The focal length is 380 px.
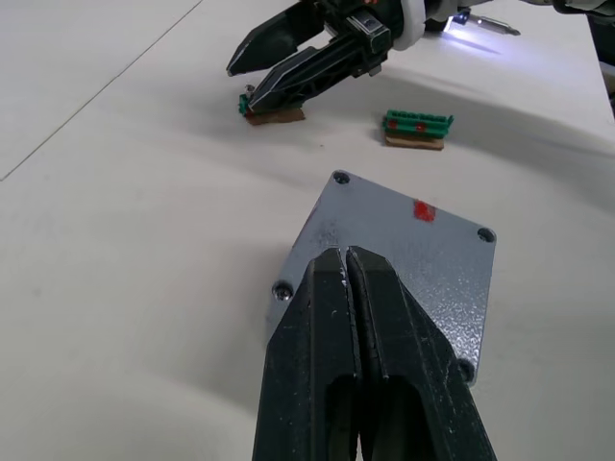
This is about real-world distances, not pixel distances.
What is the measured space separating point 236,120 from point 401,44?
11.5cm

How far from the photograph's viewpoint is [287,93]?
0.731 ft

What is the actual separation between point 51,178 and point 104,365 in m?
0.12

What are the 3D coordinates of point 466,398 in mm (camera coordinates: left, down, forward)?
(-24, 26, 56)

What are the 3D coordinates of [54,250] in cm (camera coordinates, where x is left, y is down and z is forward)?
(12.7, 1.1, 18.5)

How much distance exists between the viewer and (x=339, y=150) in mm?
247

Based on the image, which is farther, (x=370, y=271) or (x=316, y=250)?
(x=316, y=250)

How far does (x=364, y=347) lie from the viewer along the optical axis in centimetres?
6.2

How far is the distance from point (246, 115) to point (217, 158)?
4.1 centimetres

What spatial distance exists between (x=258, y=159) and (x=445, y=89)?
0.576 feet

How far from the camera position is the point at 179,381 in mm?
151

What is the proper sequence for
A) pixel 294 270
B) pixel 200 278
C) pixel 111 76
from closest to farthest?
pixel 294 270, pixel 200 278, pixel 111 76

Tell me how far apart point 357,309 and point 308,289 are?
0.035 ft

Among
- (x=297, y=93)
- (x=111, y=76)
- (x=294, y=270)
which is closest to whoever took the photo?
(x=294, y=270)

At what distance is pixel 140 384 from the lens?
0.489ft

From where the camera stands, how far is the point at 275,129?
9.87 inches

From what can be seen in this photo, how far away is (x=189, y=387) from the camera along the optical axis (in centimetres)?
15.0

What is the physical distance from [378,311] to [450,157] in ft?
0.73

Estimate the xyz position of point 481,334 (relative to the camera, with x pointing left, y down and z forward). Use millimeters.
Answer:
(-61, 37, 131)

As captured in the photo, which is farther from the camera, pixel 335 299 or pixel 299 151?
pixel 299 151

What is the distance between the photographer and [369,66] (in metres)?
0.22

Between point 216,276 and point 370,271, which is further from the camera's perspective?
point 216,276

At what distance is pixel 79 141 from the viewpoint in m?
0.23
